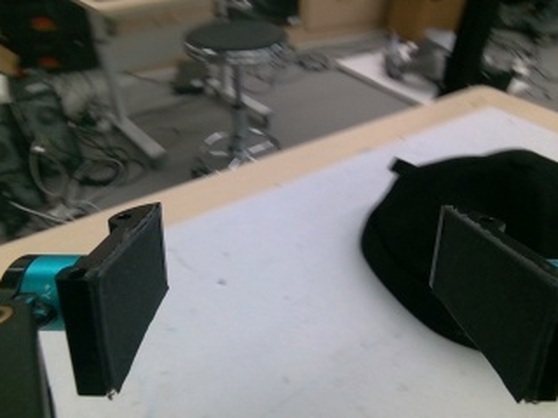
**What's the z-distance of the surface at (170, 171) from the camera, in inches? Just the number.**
59.2

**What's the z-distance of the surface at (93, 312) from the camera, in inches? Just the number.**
2.6

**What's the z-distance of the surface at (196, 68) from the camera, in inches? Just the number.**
90.0

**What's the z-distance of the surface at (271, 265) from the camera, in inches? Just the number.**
13.5

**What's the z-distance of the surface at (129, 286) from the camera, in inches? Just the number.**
3.1

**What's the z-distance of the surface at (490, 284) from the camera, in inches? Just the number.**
3.3

